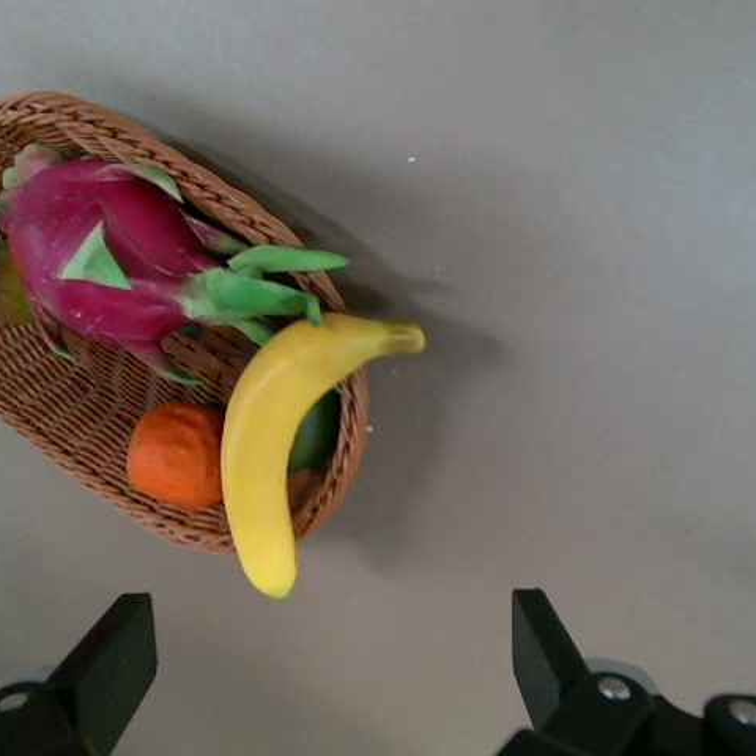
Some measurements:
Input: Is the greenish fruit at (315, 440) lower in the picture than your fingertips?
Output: No.
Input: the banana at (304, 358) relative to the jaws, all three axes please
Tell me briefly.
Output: 2.3 centimeters left, 5.4 centimeters up and 15.5 centimeters forward.
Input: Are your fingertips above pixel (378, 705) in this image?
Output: Yes.
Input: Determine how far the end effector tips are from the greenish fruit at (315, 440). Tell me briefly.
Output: I'd put it at 20.9 centimeters.
